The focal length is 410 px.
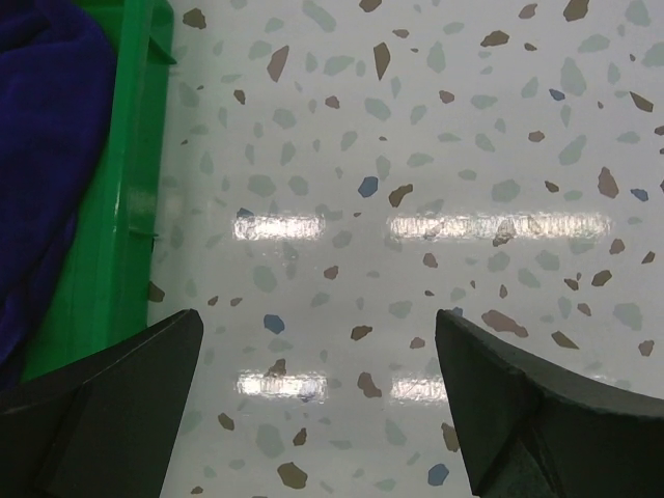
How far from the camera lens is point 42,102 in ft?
0.93

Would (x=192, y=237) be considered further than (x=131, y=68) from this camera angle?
Yes

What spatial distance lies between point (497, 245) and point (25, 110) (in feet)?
1.11

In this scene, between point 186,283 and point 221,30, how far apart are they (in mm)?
187

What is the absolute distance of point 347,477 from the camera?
26.8cm

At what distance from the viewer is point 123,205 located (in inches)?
9.23

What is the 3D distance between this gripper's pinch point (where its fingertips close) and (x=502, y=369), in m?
0.07

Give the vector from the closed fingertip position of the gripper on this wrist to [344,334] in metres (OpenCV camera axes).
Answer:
(0.012, 0.031, 0.125)

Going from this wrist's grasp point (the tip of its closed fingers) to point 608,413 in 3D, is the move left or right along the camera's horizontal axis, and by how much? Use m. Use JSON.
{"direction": "right", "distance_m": 0.047}

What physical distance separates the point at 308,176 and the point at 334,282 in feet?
0.25

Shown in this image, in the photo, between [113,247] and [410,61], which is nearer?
[113,247]

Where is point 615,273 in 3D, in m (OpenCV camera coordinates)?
(0.180, 0.014, 0.260)

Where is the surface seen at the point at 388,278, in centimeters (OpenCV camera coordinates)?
(3.4, 1.8, 27.3)

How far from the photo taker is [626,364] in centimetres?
25.6

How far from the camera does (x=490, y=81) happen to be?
27.5cm

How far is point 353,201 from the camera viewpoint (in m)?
0.28

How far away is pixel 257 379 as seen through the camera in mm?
277

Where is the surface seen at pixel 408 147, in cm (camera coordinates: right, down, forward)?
(4.8, -7.2, 27.8)

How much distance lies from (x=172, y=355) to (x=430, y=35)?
0.27 m

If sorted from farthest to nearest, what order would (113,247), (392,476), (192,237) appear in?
1. (192,237)
2. (392,476)
3. (113,247)

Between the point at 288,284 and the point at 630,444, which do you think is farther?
the point at 288,284

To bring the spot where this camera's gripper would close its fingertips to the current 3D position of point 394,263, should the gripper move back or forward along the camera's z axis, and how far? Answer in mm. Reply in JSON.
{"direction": "forward", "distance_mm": 125}

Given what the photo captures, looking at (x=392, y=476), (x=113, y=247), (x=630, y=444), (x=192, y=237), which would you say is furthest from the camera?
(x=192, y=237)

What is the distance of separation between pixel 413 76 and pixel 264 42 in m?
0.11

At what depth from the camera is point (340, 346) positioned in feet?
0.90

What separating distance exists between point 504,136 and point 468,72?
0.05 m

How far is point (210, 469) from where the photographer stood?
27.7 centimetres
